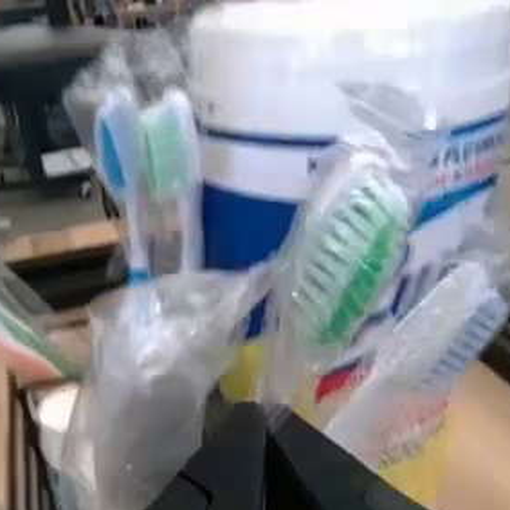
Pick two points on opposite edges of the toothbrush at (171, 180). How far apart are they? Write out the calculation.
Actual size ~ 1.7 cm
Edges: (146, 183), (200, 178)
Apparent size = sqrt((200 - 146)**2 + (183 - 178)**2) = 54 px
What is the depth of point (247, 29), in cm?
16.8
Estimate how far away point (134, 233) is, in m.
0.205
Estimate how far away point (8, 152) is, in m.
3.482
